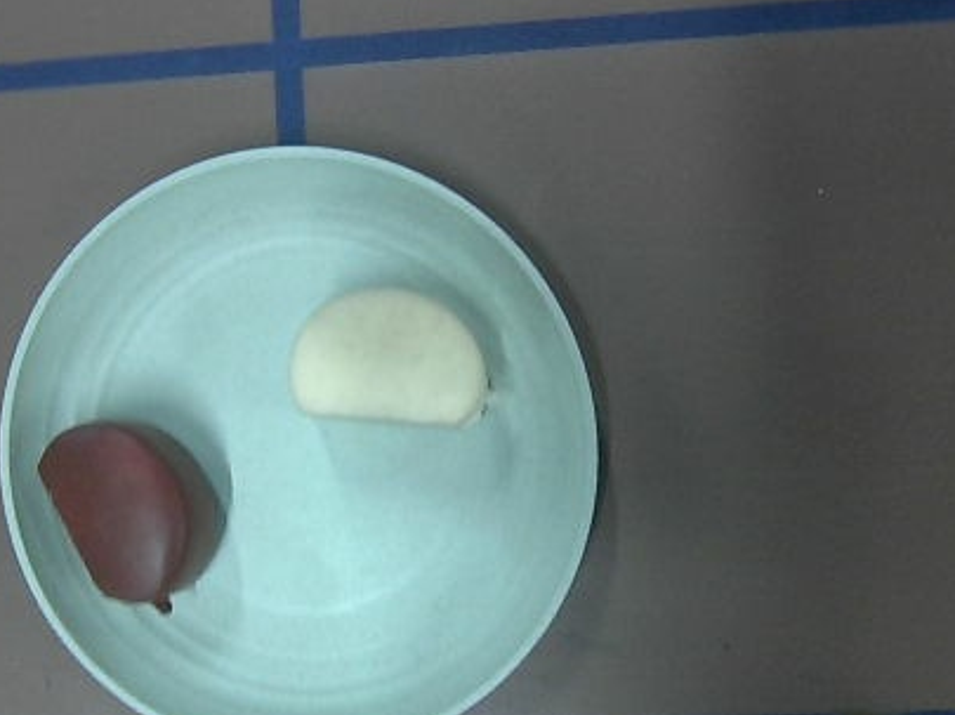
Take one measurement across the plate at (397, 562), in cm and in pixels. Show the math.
True size ≈ 19.8 cm
Edges: (1, 453), (597, 453)
Size in pixels = 597 − 1 = 596 px
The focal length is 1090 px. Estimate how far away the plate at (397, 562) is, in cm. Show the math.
Depth = focal length × true size / size in pixels = 1090 × 19.8 / 596 = 36.2 cm
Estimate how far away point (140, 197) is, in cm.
35.7
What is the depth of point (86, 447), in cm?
34.9
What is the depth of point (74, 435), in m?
0.350
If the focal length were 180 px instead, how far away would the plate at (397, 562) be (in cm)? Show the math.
Depth = focal length × true size / size in pixels = 180 × 19.8 / 596 = 6.0 cm
